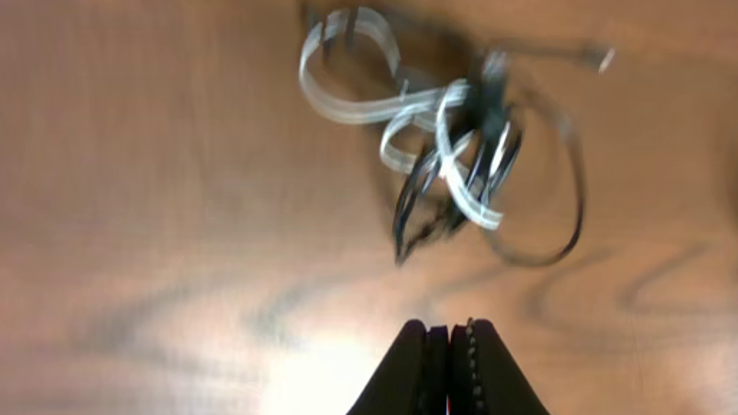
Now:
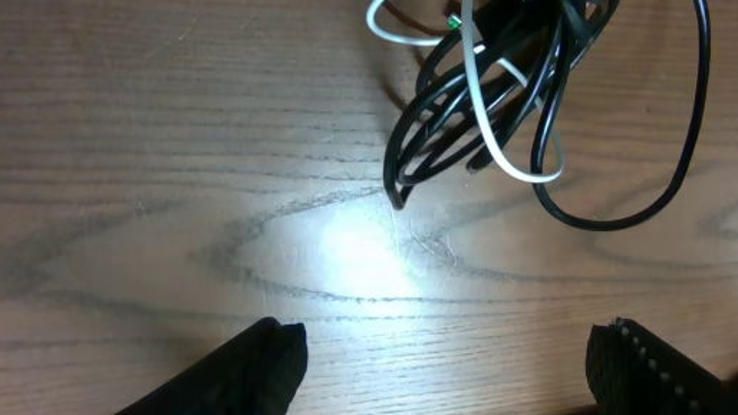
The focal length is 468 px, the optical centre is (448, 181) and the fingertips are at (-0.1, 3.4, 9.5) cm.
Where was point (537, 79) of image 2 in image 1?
[478, 162]
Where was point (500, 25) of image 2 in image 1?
[457, 138]
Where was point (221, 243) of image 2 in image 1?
[265, 311]
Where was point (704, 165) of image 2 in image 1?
[606, 252]
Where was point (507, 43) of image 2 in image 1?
[461, 143]
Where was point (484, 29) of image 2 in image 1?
[449, 137]
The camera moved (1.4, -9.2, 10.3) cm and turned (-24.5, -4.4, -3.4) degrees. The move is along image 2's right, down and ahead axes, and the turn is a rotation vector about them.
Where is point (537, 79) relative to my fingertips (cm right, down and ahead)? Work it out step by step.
In image 1: (478, 162)
Lens distortion: small
With the camera's turn undone = (478, 162) rotated by (24.5, 4.4, 3.4) degrees = (528, -53)
Disparity in y = -53 - 79 = -132 px
Pixels from centre = -53 - 181 = -234 px
Depth = (focal length * move down - pixels from centre * move ahead) / disparity = (468 * (-9.2) - (-234) * 10.3) / (-132) = (-4305.6 - (-2410.2)) / (-132) = -1895.4 / (-132) = 14.4 cm
Right of the camera = (x - centre x) * depth / focal length = (537 - 448) * 14.4 / 468 = 2.7 cm
Down from the camera = (y - centre y) * depth / focal length = (79 - 181) * 14.4 / 468 = -3.1 cm
Offset = (right, down, depth) - fingertips = (2.7, -3.1, 14.4) - (-0.1, 3.4, 9.5) = (2.8, -6.5, 4.9) cm
Between the fingers? no
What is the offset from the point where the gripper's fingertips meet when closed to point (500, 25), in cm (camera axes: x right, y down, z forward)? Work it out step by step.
In image 1: (457, 138)
Lens distortion: small
With the camera's turn undone = (457, 138) rotated by (24.5, 4.4, 3.4) degrees = (507, -85)
Disparity in y = -85 - 25 = -110 px
Pixels from centre = -85 - 181 = -266 px
Depth = (focal length * move down - pixels from centre * move ahead) / disparity = (468 * (-9.2) - (-266) * 10.3) / (-110) = (-4305.6 - (-2739.8)) / (-110) = -1565.8 / (-110) = 14.2 cm
Right of the camera = (x - centre x) * depth / focal length = (500 - 448) * 14.2 / 468 = 1.6 cm
Down from the camera = (y - centre y) * depth / focal length = (25 - 181) * 14.2 / 468 = -4.7 cm
Offset = (right, down, depth) - fingertips = (1.6, -4.7, 14.2) - (-0.1, 3.4, 9.5) = (1.7, -8.1, 4.7) cm
Between the fingers? no
